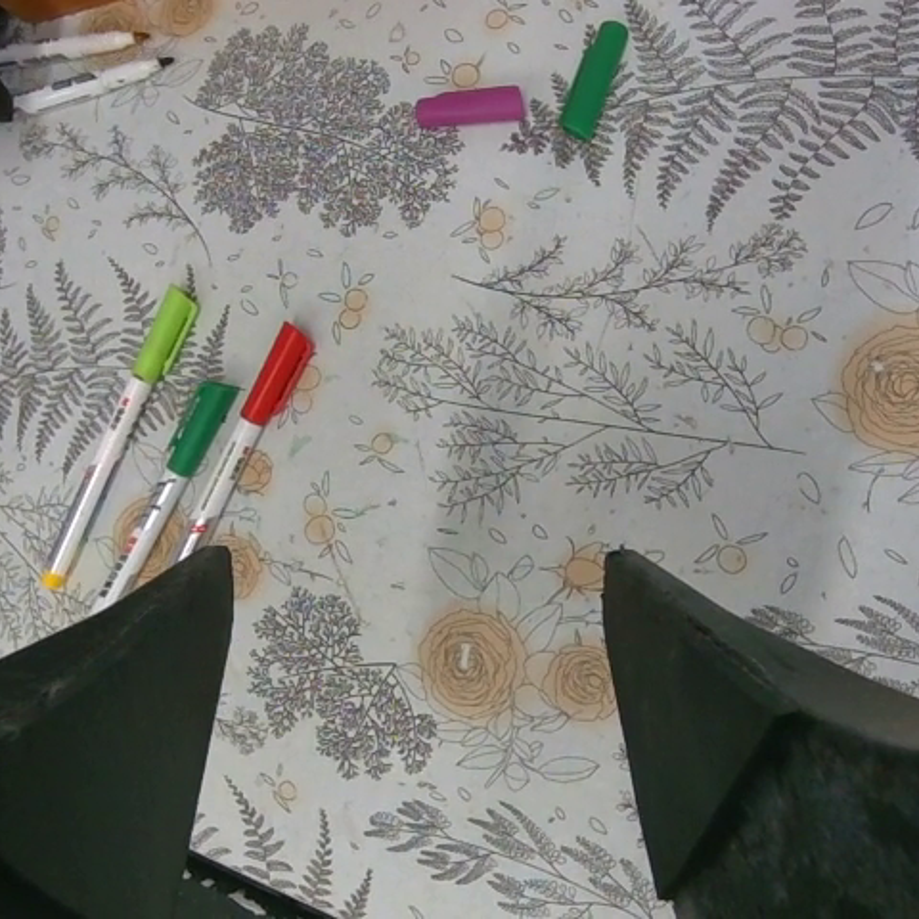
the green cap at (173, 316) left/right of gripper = left
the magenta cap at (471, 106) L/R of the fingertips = right
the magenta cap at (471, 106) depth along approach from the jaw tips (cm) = 22.0
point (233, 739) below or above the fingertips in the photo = below
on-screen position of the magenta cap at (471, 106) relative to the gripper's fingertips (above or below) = above
